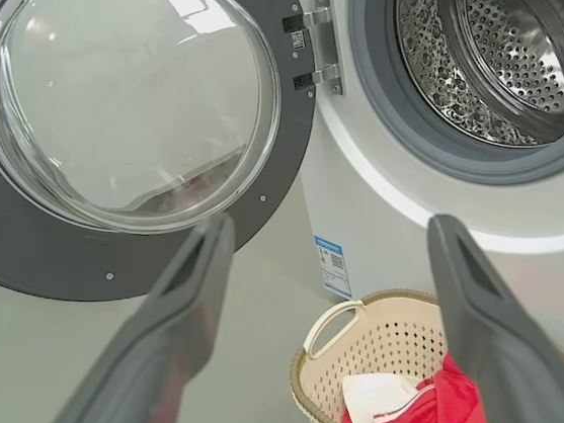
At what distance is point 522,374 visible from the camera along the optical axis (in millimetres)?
72

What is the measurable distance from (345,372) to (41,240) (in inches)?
15.94

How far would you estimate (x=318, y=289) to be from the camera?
99.5 centimetres

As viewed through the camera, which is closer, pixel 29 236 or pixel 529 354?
pixel 529 354

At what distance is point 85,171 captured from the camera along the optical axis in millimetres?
496

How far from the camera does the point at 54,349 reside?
0.944 m

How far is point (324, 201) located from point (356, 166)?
10.2cm

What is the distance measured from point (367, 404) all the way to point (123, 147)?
0.424 m

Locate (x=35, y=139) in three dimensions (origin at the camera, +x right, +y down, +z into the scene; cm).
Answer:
(-22.7, -6.7, 46.8)

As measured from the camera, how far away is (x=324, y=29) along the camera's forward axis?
649mm

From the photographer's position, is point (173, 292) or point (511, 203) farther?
point (511, 203)

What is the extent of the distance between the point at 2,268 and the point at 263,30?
14.75 inches

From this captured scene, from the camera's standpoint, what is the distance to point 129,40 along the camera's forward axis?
19.40 inches

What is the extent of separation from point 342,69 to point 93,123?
32.8 centimetres

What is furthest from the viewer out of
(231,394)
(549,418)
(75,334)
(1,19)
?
(75,334)

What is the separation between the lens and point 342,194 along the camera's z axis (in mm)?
742

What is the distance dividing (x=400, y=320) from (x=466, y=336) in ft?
2.049

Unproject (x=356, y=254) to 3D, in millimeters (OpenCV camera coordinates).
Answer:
(116, 67, 780)

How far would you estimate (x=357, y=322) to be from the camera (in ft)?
2.178

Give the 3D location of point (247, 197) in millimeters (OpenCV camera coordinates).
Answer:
(-44, -17, 617)

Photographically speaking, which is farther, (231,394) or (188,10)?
(231,394)

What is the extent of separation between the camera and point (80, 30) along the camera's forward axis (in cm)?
46.8

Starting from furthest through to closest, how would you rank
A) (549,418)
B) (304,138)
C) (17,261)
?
1. (304,138)
2. (17,261)
3. (549,418)
